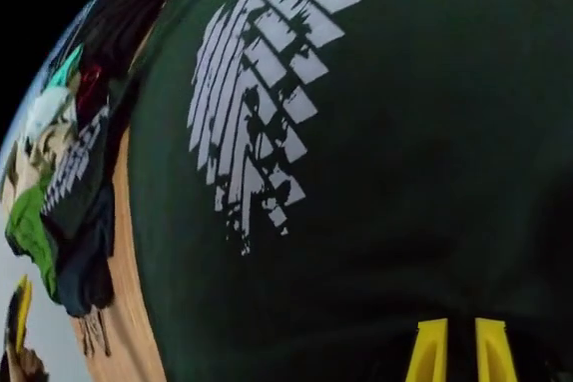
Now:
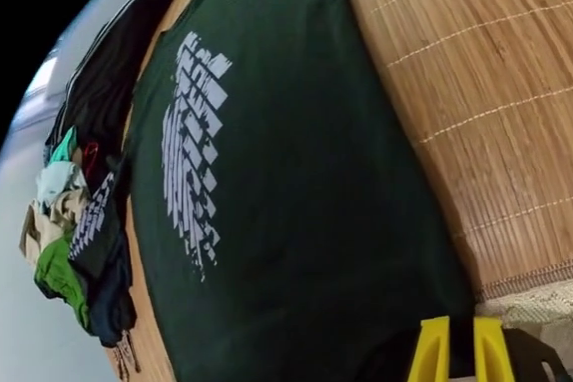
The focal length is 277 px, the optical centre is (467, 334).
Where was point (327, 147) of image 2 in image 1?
[572, 193]
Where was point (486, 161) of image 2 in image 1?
out of view
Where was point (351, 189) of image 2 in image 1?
out of view
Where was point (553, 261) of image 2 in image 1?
out of view
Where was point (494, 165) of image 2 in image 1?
out of view
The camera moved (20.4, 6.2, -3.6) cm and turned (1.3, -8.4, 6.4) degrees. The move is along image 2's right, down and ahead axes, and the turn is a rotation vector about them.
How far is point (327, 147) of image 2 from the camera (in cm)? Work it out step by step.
Same point in image 1: (572, 193)
Lens distortion: too large to triangulate
Depth by eye ≈ 19.1 cm
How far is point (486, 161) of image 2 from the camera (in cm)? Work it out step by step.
Same point in image 1: out of view, so can't triangulate
Depth by eye ≈ 18.0 cm
